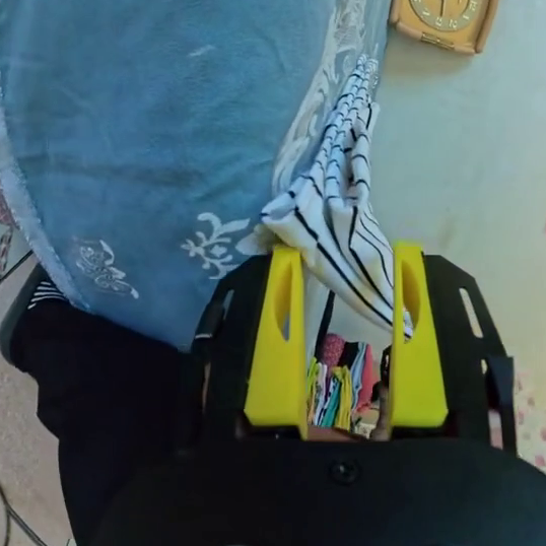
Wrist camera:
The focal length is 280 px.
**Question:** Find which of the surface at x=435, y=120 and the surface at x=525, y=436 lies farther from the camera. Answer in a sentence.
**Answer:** The farther one is the surface at x=525, y=436.

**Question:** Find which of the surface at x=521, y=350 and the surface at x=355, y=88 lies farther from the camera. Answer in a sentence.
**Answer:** The farther one is the surface at x=521, y=350.

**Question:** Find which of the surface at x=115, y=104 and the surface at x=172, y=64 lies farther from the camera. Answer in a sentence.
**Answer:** The farther one is the surface at x=115, y=104.

